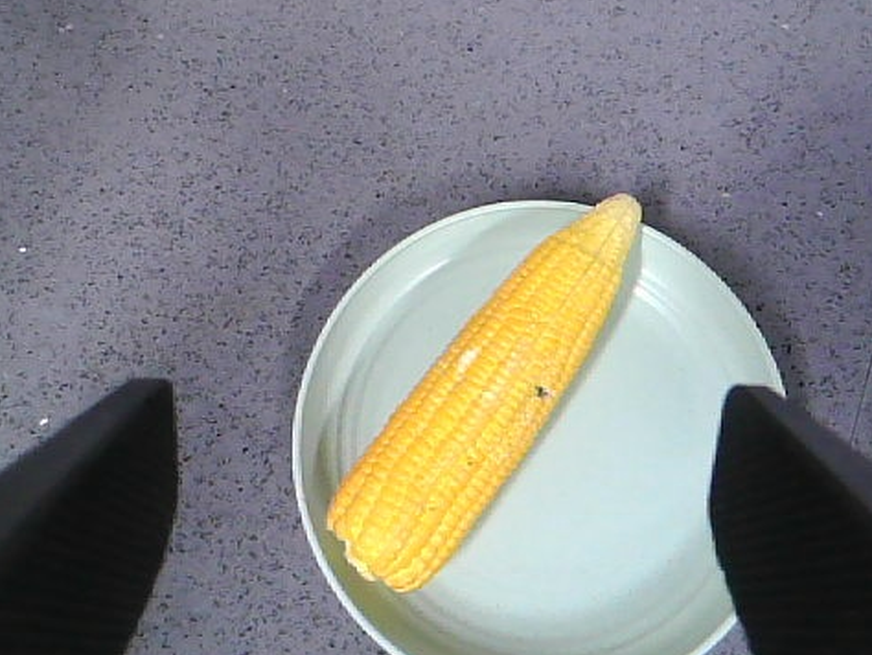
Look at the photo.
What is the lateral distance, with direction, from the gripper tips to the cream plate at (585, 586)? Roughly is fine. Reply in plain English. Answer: That's 5 centimeters right.
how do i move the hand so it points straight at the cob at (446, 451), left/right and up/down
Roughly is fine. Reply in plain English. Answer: That's 0 centimeters left and 13 centimeters down.
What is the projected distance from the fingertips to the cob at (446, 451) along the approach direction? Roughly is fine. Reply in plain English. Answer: 18 centimeters in the pointing direction.
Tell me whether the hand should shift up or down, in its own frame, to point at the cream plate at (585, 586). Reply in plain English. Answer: It's down in the gripper's frame.
